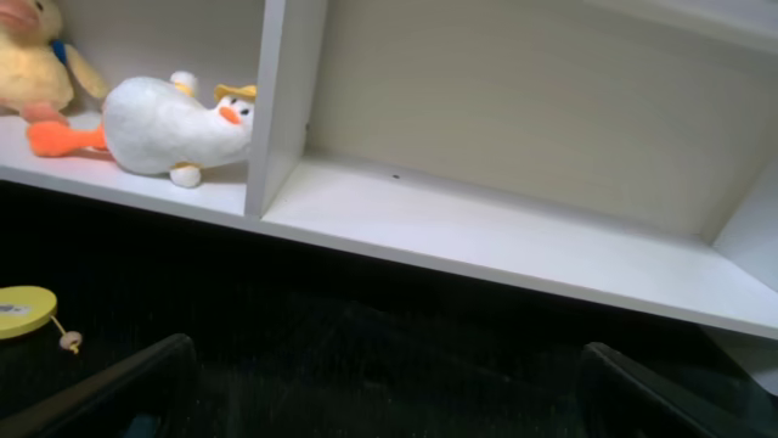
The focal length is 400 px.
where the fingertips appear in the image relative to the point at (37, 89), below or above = Below.
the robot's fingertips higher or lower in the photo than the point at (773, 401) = Higher.
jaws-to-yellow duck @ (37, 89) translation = Left: 12.7 inches, up: 0.4 inches and forward: 11.5 inches.
